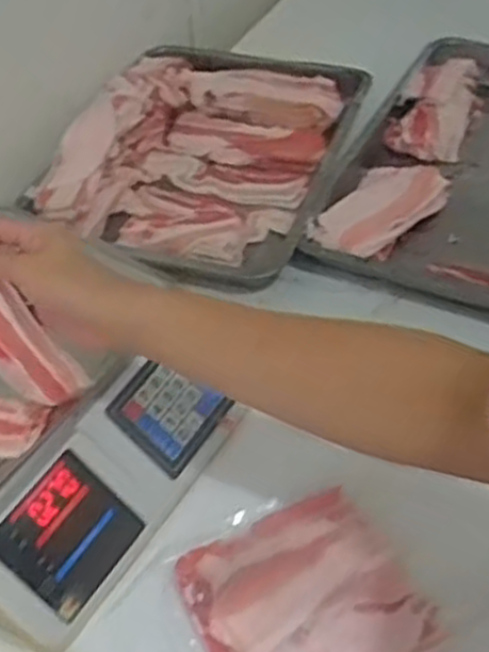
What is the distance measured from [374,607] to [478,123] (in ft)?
2.215

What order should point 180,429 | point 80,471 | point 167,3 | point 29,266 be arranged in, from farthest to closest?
1. point 167,3
2. point 180,429
3. point 80,471
4. point 29,266

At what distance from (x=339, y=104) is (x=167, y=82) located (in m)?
0.230

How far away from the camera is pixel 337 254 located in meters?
0.893

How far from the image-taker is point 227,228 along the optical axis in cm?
94.5

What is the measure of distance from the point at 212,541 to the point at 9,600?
0.177 metres

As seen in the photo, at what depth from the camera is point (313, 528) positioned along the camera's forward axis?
0.703 m

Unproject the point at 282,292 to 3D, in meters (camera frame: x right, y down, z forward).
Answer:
(0.042, -0.035, 0.938)

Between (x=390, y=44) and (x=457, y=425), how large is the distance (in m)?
1.035

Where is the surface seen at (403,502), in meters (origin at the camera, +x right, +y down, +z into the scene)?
(0.155, 0.174, 0.801)

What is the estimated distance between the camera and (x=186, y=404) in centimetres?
76.4

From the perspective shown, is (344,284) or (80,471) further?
(344,284)

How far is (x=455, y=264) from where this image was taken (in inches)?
36.77

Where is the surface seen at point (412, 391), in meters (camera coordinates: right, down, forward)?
(0.110, 0.044, 0.542)

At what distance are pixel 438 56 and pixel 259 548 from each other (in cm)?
71.6

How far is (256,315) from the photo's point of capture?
583mm

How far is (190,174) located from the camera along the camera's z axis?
1.088 metres

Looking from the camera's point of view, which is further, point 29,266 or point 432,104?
point 432,104

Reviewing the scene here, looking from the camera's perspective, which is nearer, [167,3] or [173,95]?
[173,95]

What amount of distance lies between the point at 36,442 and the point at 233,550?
0.624ft

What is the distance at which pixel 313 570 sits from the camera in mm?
656

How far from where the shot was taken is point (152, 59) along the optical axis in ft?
3.779

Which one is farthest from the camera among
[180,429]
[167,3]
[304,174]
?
[167,3]
